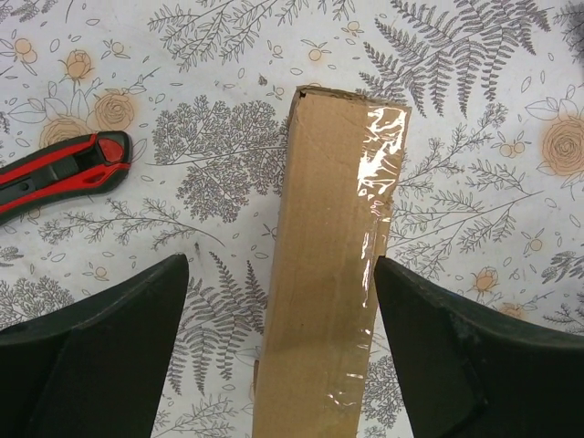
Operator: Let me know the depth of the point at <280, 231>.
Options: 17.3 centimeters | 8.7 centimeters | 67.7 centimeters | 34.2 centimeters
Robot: 17.3 centimeters
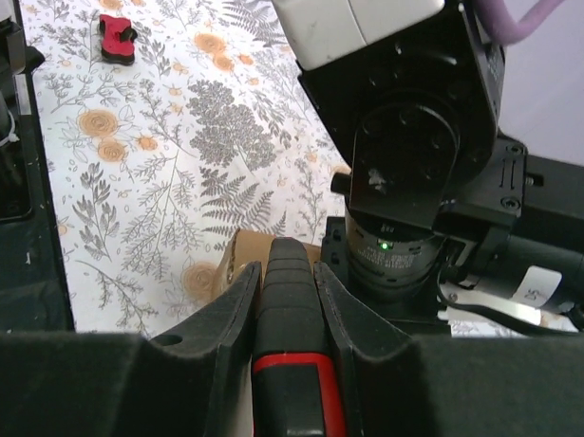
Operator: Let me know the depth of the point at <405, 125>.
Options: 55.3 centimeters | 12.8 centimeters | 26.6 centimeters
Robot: 12.8 centimeters
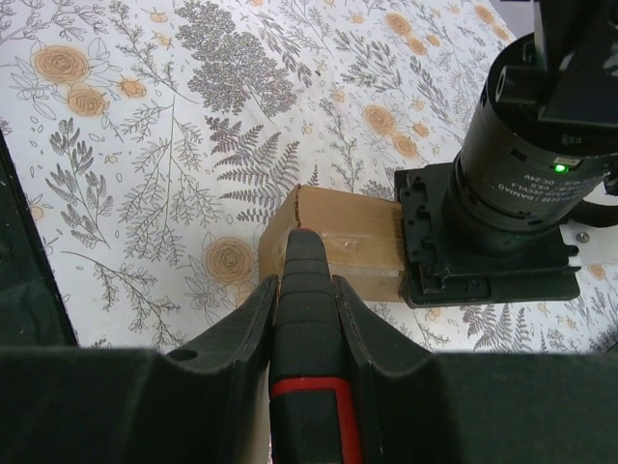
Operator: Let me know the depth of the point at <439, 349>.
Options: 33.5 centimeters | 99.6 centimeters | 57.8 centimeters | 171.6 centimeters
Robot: 33.5 centimeters
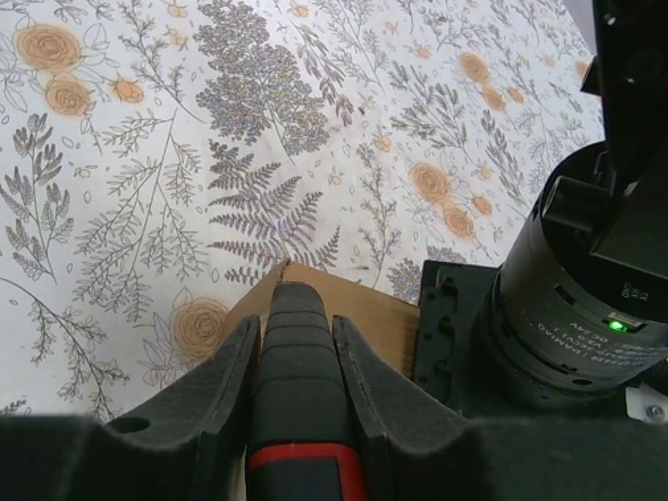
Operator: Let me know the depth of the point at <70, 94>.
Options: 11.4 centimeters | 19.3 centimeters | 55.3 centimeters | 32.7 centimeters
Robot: 32.7 centimeters
